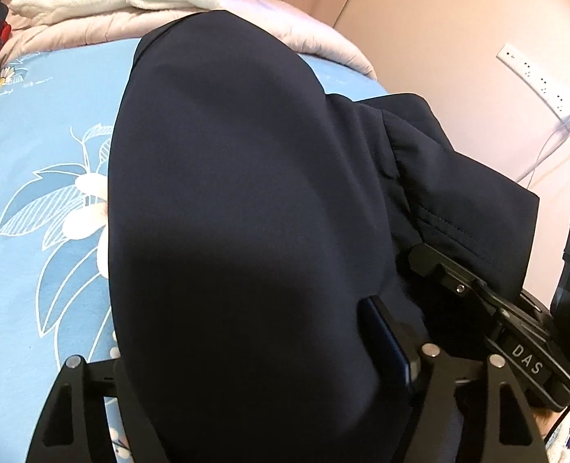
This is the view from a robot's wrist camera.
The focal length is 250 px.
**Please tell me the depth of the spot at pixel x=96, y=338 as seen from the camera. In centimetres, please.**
approximately 10.8 cm

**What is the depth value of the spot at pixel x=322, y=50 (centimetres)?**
approximately 53.4 cm

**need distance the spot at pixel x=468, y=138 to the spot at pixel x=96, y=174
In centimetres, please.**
approximately 104.8 cm

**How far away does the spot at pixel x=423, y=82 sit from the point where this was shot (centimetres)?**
approximately 79.0 cm

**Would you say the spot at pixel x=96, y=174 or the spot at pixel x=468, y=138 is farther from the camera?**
the spot at pixel x=468, y=138

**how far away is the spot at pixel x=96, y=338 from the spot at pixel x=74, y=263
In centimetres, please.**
approximately 5.6 cm

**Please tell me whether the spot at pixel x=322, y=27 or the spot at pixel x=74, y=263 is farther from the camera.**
the spot at pixel x=322, y=27

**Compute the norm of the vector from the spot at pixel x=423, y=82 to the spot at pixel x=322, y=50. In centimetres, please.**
approximately 56.0 cm

